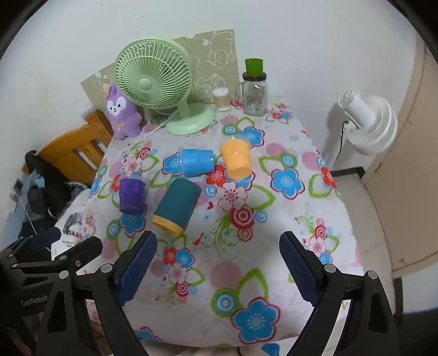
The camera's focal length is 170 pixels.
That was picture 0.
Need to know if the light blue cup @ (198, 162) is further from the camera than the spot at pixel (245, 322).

Yes.

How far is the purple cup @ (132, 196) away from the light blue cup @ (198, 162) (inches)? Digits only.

6.6

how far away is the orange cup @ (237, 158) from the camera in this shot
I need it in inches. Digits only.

13.8

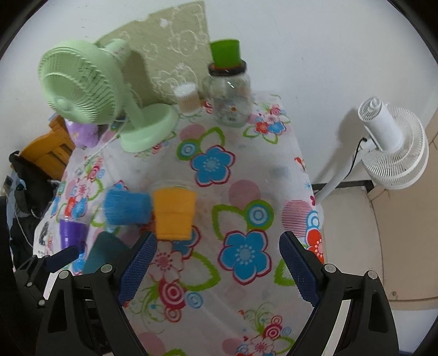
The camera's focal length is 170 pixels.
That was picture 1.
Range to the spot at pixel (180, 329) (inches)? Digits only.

7.5

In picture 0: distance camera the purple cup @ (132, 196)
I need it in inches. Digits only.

13.7

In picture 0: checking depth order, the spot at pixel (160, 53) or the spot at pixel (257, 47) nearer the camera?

spot at pixel (160, 53)

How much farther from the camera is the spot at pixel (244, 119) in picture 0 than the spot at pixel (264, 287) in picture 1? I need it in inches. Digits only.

11.6

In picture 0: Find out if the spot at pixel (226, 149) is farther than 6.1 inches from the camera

Yes.

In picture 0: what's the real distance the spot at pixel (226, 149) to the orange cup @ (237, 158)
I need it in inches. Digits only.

1.4

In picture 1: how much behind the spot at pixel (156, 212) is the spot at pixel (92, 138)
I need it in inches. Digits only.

6.9

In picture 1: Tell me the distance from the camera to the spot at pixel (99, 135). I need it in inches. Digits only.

17.6

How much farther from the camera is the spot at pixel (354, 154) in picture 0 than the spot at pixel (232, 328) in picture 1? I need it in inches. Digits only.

29.1

